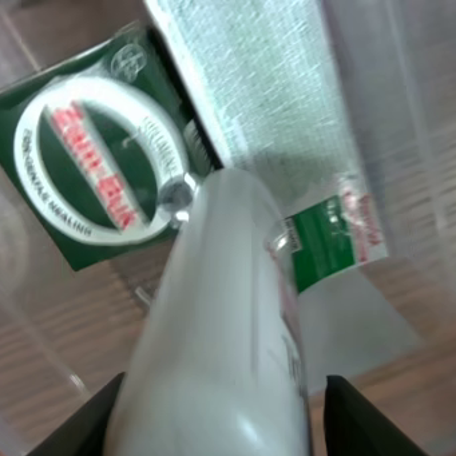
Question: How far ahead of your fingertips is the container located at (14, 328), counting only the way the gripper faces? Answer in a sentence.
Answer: The forward offset of the container located at (14, 328) from the gripper's fingertips along the tool axis is 0.088 meters.

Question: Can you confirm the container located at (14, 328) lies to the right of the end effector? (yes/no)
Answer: No

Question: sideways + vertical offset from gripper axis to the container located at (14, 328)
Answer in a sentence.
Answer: It's 0.100 meters left and 0.049 meters down in the gripper's frame.

